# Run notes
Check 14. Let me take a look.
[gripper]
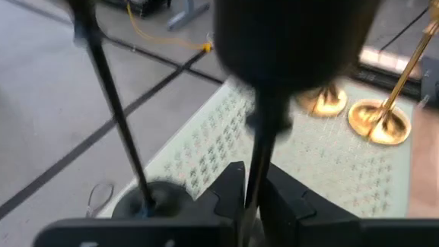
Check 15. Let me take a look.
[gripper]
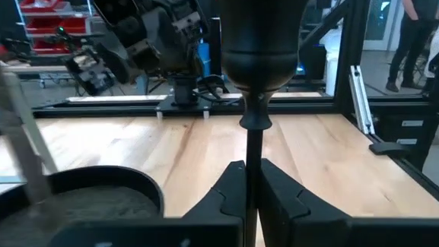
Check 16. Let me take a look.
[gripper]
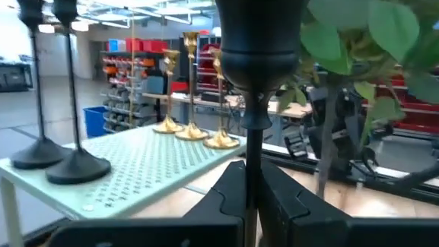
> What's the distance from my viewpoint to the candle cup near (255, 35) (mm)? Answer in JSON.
{"estimate_mm": 69}
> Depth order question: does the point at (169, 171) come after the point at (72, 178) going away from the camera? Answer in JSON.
{"estimate": true}
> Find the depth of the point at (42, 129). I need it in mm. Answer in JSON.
{"estimate_mm": 343}
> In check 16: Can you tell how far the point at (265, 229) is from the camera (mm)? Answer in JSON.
{"estimate_mm": 83}
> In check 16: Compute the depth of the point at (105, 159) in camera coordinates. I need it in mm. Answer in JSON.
{"estimate_mm": 319}
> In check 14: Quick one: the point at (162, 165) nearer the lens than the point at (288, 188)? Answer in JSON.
{"estimate": false}
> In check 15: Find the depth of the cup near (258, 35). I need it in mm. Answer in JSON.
{"estimate_mm": 70}
